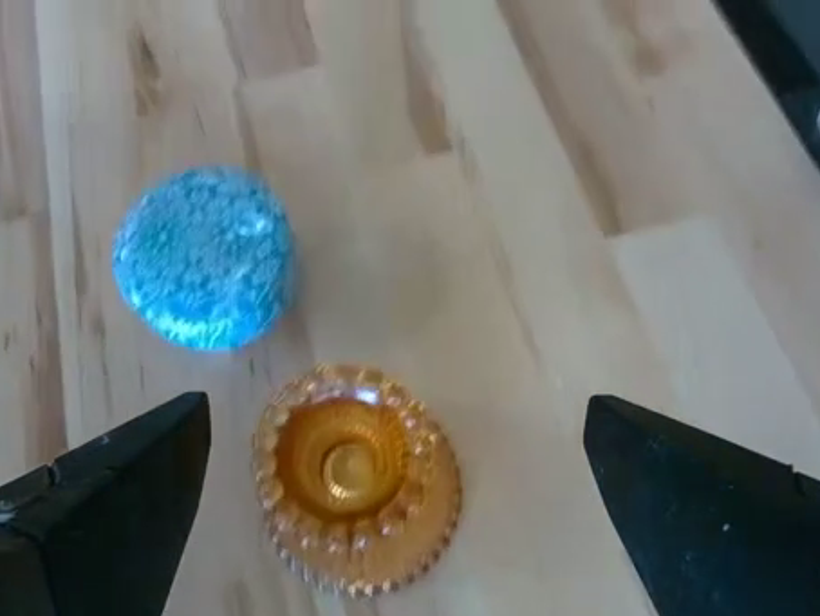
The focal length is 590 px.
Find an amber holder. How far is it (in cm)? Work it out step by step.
Position in the image: (356, 470)
Endpoints: (303, 378), (406, 583)
Apparent size = √((406 − 303)² + (583 − 378)²) = 229 px
Actual size ≈ 7.6 cm
Depth = focal length × actual size ÷ apparent size = 590 × 7.6 ÷ 229 = 19.6 cm
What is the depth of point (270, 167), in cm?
25.4
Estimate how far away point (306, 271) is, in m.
0.236
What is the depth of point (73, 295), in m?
0.238
